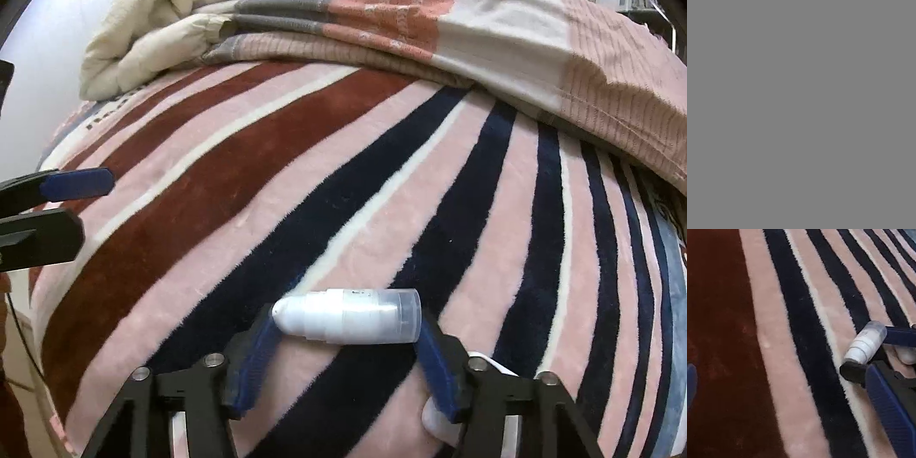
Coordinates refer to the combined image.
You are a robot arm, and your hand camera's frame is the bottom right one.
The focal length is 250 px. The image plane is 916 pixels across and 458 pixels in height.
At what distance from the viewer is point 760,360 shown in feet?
0.628

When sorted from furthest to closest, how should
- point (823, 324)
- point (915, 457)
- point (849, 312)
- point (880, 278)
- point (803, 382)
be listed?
point (880, 278), point (849, 312), point (823, 324), point (803, 382), point (915, 457)

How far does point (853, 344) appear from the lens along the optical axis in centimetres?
22.7

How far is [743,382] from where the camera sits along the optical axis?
17.5cm

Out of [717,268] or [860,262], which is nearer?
[717,268]

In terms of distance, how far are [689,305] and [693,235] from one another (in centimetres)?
10.2

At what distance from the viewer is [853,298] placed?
0.287 meters

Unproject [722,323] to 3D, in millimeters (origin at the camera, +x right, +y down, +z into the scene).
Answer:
(-63, -15, 194)

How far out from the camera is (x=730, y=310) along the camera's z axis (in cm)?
20.5

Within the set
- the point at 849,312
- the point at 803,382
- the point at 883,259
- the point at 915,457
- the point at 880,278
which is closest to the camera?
the point at 915,457

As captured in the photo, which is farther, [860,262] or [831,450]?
[860,262]

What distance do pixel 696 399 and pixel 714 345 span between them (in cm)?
4.5

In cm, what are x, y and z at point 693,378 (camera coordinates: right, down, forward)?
(-5.1, 1.8, 11.3)

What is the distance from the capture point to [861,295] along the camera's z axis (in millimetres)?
296

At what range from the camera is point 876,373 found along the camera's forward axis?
11.4cm

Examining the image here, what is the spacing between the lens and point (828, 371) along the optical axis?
0.213 metres

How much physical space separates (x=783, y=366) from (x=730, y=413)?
58 millimetres

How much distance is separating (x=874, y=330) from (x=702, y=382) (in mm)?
160

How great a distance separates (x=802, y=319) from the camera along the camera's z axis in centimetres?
23.5

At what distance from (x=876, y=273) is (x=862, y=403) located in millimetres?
208

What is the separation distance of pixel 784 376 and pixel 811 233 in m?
0.242

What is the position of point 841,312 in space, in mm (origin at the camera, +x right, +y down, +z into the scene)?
(42, -32, 263)

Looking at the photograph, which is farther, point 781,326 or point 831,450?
point 781,326
